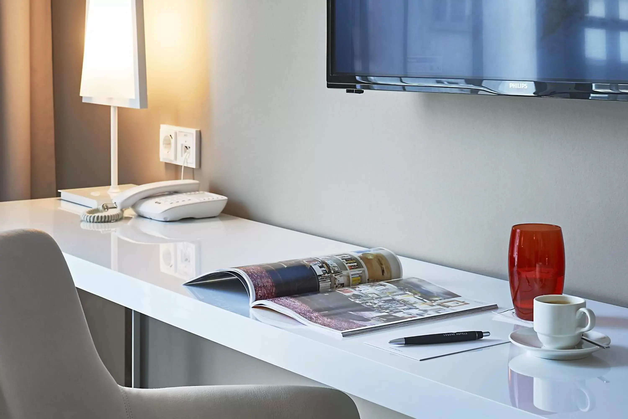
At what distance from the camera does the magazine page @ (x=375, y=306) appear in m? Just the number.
1.48
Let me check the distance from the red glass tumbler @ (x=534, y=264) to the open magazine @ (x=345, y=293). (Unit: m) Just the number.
0.26
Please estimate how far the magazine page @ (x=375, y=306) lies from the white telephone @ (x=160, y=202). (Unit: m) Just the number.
0.72
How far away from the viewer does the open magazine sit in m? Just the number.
1.53
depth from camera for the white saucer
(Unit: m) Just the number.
1.30
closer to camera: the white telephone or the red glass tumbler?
red glass tumbler
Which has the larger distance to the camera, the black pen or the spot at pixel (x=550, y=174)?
spot at pixel (x=550, y=174)
